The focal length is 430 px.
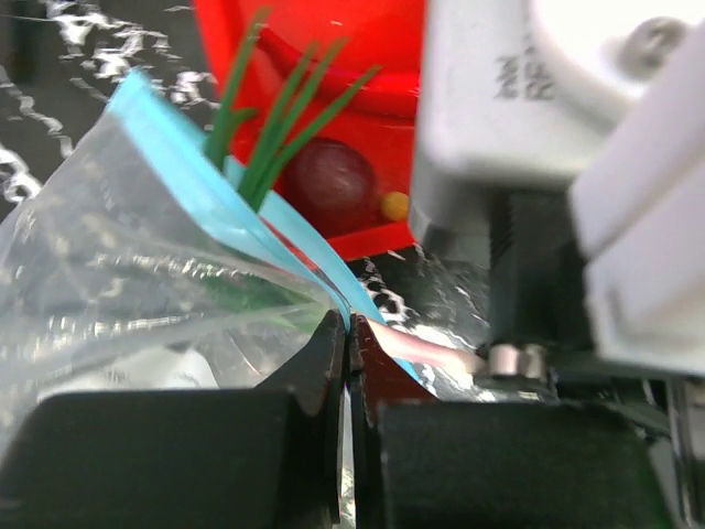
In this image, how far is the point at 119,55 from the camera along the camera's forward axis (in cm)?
29.4

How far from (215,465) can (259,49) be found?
0.319 meters

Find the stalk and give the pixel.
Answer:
(424, 351)

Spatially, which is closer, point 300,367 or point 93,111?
point 300,367

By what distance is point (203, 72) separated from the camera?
299 mm

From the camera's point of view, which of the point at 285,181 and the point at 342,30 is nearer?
the point at 285,181

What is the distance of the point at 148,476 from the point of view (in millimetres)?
31

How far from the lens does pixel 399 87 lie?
27.4 centimetres

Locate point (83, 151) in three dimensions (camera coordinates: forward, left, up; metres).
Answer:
(0.287, 0.183, 0.079)

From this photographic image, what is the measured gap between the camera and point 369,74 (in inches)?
10.78

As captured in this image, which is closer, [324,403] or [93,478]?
[93,478]

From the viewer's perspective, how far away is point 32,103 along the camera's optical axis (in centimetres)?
28.9

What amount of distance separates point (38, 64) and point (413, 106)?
25.6 cm

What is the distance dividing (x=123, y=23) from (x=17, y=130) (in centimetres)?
10.3

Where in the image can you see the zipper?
[275, 220]

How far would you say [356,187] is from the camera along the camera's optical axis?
25.3 cm

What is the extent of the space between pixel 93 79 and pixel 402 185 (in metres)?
0.226

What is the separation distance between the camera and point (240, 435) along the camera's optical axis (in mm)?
33

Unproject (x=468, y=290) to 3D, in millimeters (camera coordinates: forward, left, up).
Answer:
(317, -84, -16)
